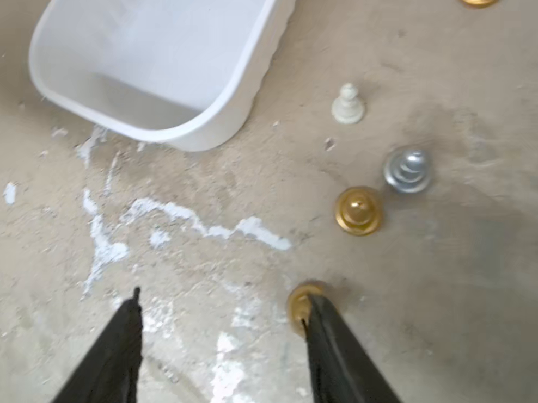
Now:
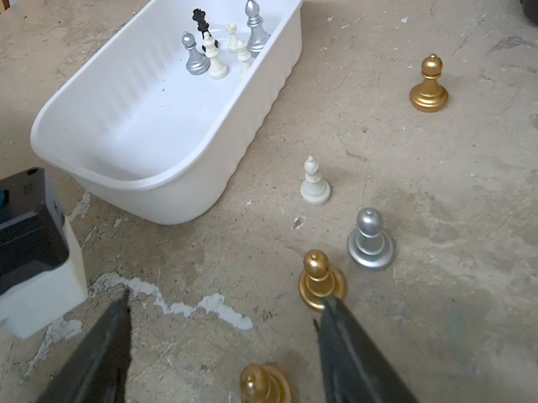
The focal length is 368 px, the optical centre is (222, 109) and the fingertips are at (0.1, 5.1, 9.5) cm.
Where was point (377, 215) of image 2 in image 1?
[421, 153]
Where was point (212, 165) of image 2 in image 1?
[240, 98]
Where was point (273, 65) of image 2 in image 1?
out of view
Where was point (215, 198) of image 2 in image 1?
[242, 122]
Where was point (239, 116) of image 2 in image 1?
[265, 39]
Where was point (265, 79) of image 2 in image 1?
out of view
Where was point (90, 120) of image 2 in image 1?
[88, 33]
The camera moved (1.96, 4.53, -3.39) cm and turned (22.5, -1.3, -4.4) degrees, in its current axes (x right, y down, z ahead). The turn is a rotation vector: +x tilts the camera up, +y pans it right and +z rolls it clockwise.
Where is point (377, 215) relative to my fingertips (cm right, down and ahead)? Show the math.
In image 1: (421, 153)
Lens distortion: small
Without the rotation = (421, 153) rotated by (-22.5, 1.3, 4.4) degrees = (452, 337)
Parallax in y = 337 − 215 = 122 px
Pixels from centre = 337 − 109 = 228 px
Depth = (focal length × move down − pixels from centre × move ahead) / parallax = (368 × 4.53 − 228 × (-3.39)) / 122 = (1667.04 − (-772.92)) / 122 = 2439.96 / 122 = 20.0 cm
Right of the camera ≈ 8.4 cm
Down from the camera ≈ 5.4 cm
Offset = (right, down, depth) − fingertips = (8.4, 5.4, 20.0) − (0.1, 5.1, 9.5) = (8.3, 0.3, 10.5) cm
Between the fingers? no
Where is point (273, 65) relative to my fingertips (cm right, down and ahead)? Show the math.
In image 1: out of view, so can't triangulate
Depth by eye ≈ 28.9 cm
Right of the camera ≈ 4.0 cm
Down from the camera ≈ -3.3 cm
Offset = (right, down, depth) − fingertips = (4.0, -3.3, 28.9) − (0.1, 5.1, 9.5) = (3.9, -8.4, 19.4) cm
Between the fingers? no
